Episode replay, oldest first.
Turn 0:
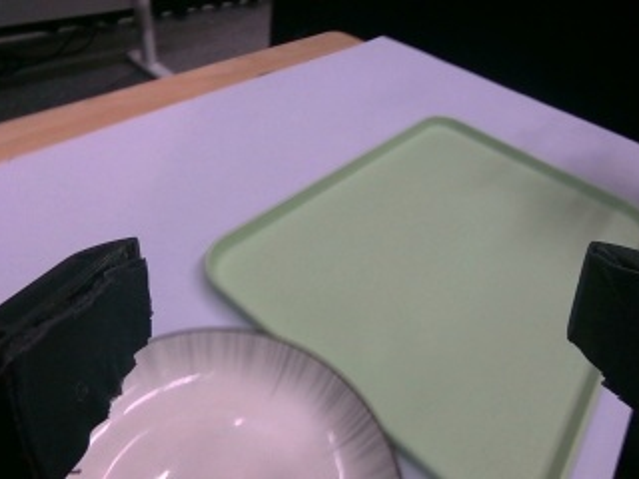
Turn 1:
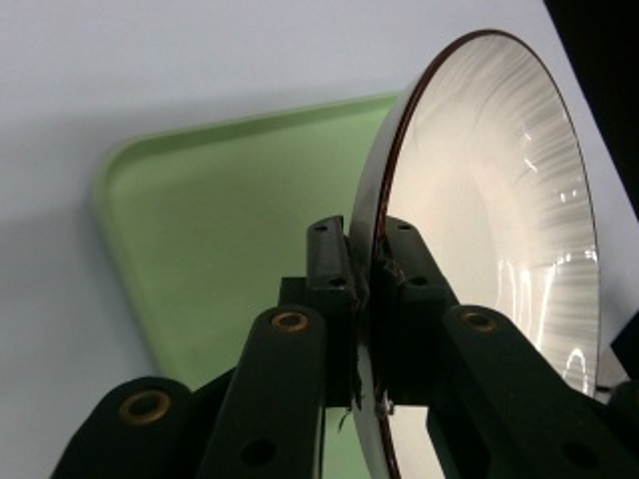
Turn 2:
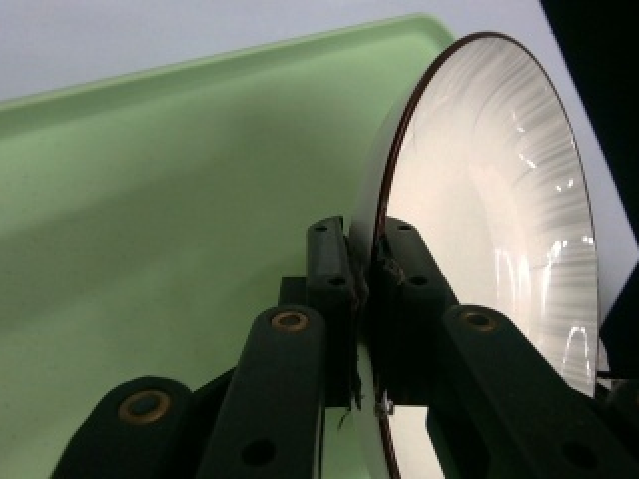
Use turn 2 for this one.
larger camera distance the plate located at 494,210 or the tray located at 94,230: plate
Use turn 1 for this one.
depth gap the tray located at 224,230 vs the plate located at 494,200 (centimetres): 4
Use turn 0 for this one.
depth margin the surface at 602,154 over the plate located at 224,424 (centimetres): 30
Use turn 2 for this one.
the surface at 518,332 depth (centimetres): 7
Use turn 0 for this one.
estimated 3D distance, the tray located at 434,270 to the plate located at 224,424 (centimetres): 20
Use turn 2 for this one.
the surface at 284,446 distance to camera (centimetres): 5
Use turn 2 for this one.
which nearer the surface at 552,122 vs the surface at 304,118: surface at 552,122
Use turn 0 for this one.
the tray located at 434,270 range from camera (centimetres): 36
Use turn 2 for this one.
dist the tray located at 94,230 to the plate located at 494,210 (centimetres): 17
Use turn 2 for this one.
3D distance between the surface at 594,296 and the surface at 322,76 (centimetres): 18
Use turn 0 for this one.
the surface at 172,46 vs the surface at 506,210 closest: surface at 506,210
